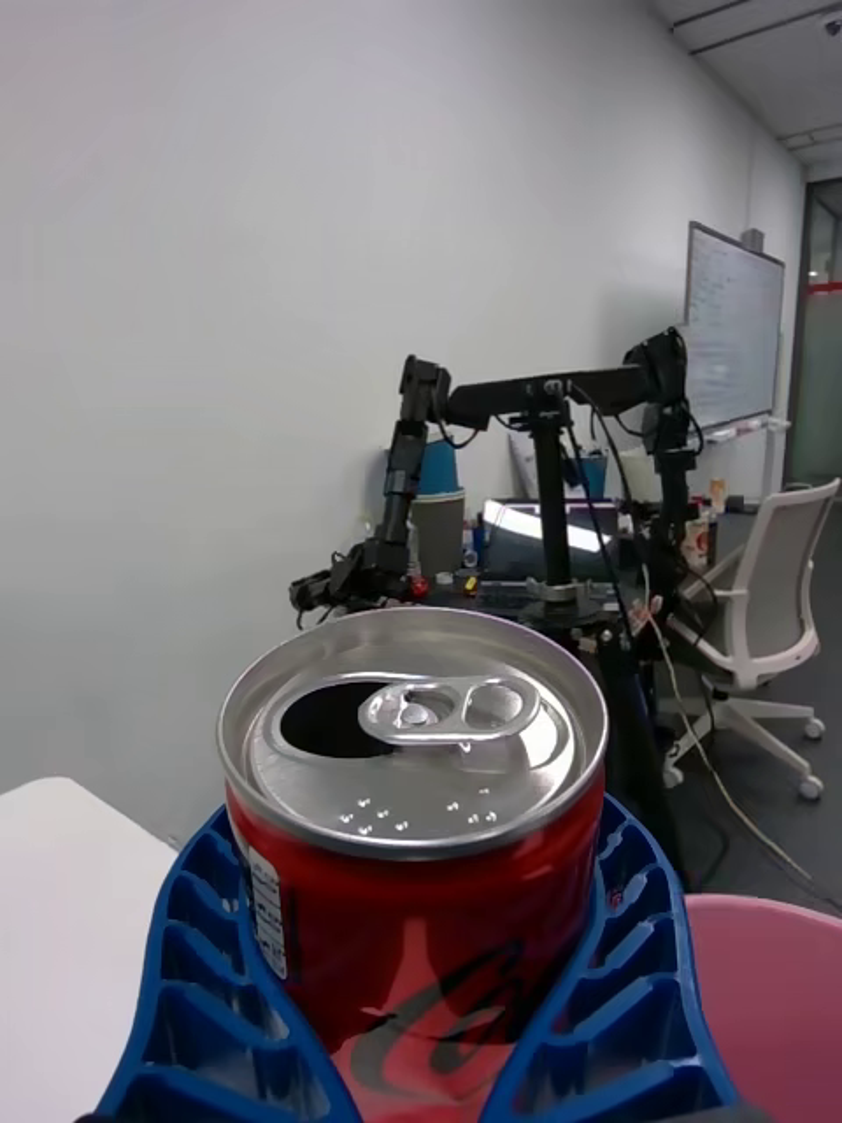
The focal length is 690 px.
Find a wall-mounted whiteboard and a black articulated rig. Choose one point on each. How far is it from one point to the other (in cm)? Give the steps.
Wall-mounted whiteboard: at (727, 329), depth ≈ 341.9 cm
Black articulated rig: at (553, 492), depth ≈ 81.9 cm
Gap across the image ≈ 178.1 cm
Depth gap = 341.9 − 81.9 = 260.0 cm
Straight-line distance = √(gap across the image² + depth gap²) = √(178.1² + 260.0²) = 315.2 cm
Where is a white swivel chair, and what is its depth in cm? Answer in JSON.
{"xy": [765, 615], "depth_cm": 210.3}
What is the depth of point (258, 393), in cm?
167.1
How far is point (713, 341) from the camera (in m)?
3.280
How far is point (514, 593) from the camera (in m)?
1.758
